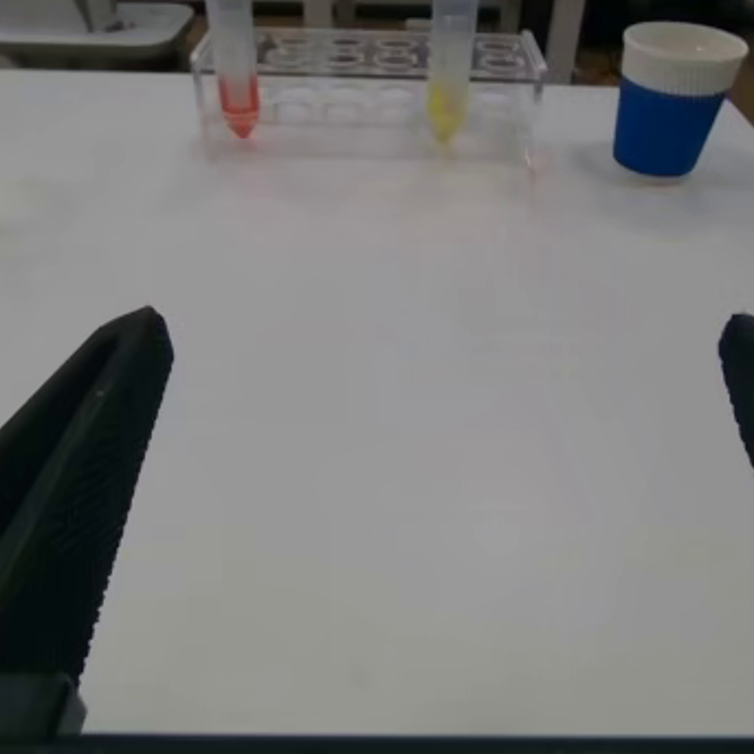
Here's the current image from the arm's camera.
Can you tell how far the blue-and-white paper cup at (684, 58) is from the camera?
17.3 inches
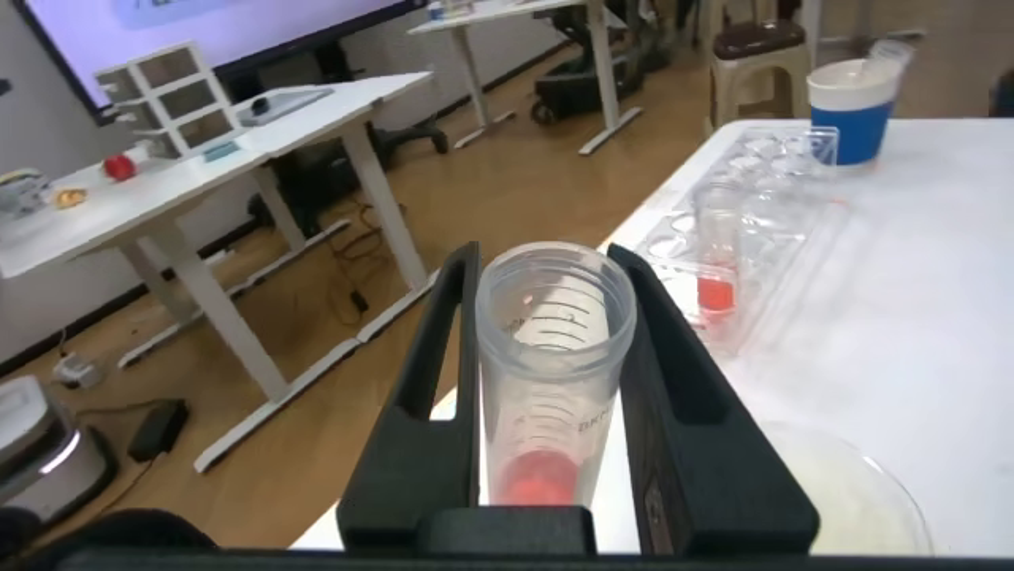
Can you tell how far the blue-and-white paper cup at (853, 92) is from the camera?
18.6 inches
